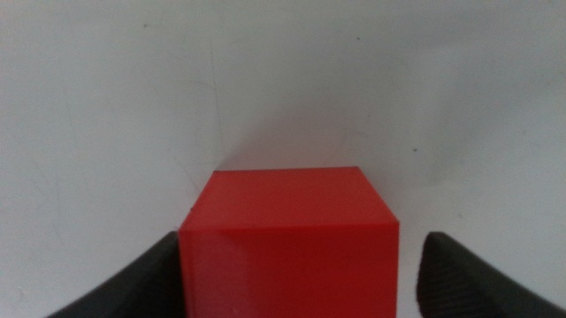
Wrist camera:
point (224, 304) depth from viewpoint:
9.0 cm.
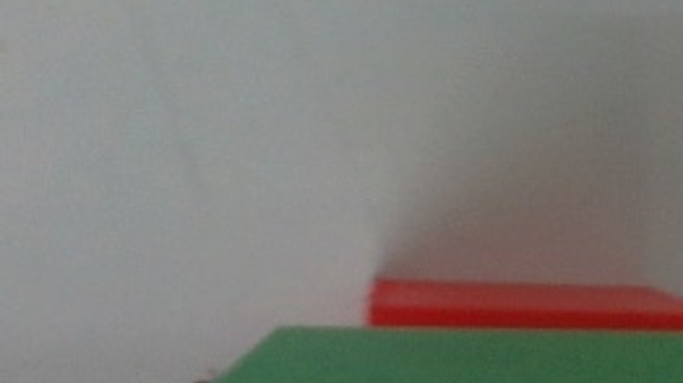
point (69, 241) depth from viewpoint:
20.4 cm.
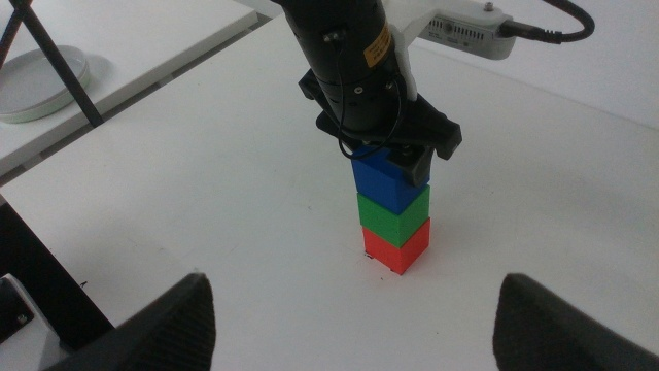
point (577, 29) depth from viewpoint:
56.9 cm.
